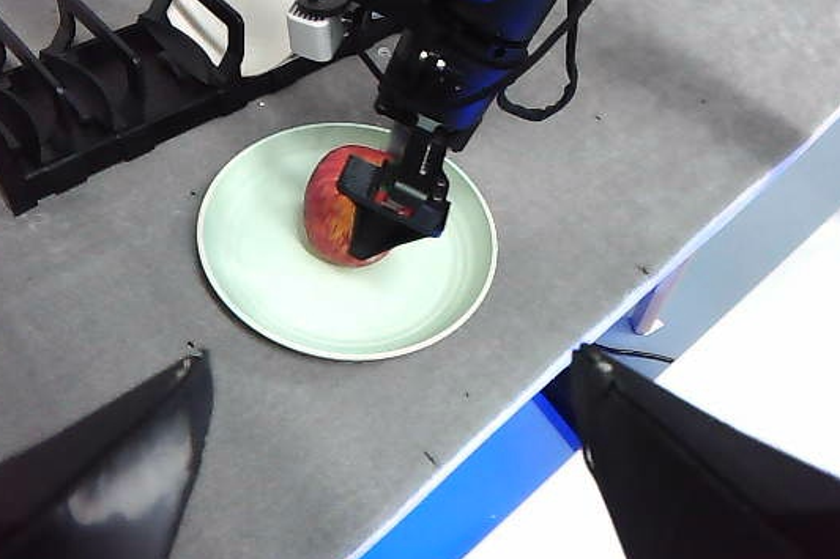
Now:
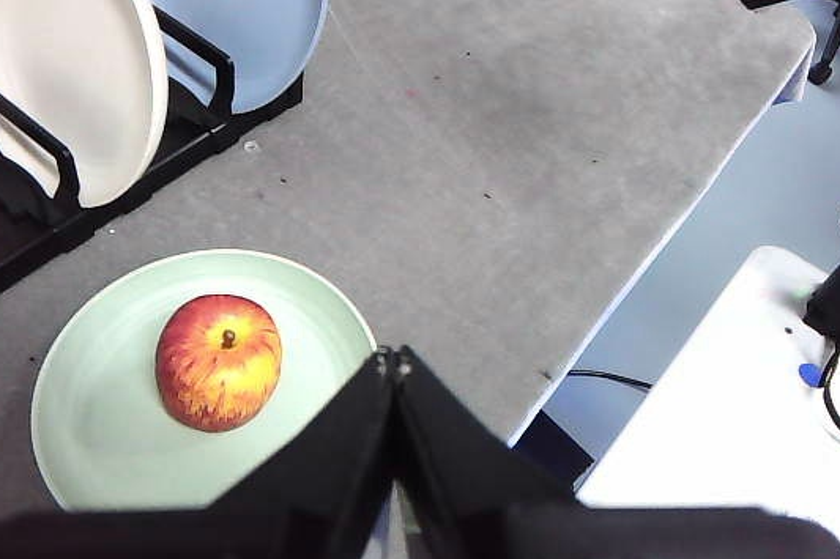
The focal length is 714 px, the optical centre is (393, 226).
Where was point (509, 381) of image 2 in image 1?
[609, 271]
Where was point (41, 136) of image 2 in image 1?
[218, 5]
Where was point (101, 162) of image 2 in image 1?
[259, 43]
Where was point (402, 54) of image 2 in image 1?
out of view
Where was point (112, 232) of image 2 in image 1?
[262, 105]
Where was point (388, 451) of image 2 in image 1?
on the gripper
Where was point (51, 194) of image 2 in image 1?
[217, 62]
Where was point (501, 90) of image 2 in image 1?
[618, 31]
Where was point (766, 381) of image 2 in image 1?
out of view
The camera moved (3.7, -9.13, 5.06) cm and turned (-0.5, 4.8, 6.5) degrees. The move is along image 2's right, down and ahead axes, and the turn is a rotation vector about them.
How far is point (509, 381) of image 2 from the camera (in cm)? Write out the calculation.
In image 1: (609, 271)
Lens distortion: small
With the camera's turn undone = (609, 271) rotated by (0.5, -4.8, -6.5) degrees = (548, 243)
Shift in y = 243 - 381 = -138 px
Pixels from centre = 243 - 226 = 17 px
Depth = (focal length × move down - pixels from centre × move ahead) / shift = (714 × (-9.13) - 17 × 5.06) / (-138) = (-6518.82 - 86.02) / (-138) = -6604.84 / (-138) = 47.9 cm
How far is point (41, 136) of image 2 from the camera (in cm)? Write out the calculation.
In image 1: (218, 5)
Lens distortion: small
With the camera's turn undone = (218, 5) rotated by (0.5, -4.8, -6.5) degrees = (127, 18)
Shift in y = 18 - 136 = -118 px
Pixels from centre = 18 - 226 = -208 px
Depth = (focal length × move down - pixels from centre × move ahead) / shift = (714 × (-9.13) - (-208) × 5.06) / (-118) = (-6518.82 - (-1052.48)) / (-118) = -5466.34 / (-118) = 46.3 cm
